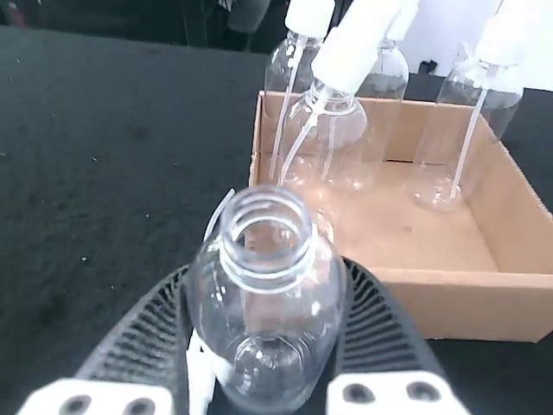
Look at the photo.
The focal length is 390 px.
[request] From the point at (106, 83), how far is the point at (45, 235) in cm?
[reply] 15.7
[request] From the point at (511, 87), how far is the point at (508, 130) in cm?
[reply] 13.5
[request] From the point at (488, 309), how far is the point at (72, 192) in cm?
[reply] 23.9
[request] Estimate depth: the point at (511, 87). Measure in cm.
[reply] 20.9
